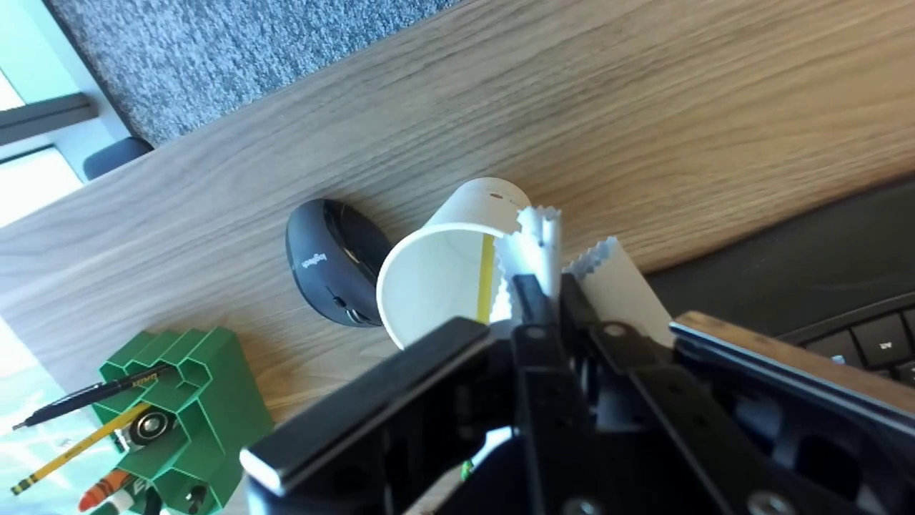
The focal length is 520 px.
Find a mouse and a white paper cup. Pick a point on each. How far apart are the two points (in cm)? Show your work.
Mouse: pixel (338, 245), depth ≈ 33.9 cm
White paper cup: pixel (427, 294), depth ≈ 28.7 cm
Gap across the image ≈ 6.6 cm
Depth gap = 33.9 − 28.7 = 5.2 cm
Straight-line distance = √(gap across the image² + depth gap²) = √(6.6² + 5.2²) = 8.4 cm
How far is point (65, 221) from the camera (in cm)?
42.2
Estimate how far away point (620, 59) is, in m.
0.29
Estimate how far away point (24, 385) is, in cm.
63.6
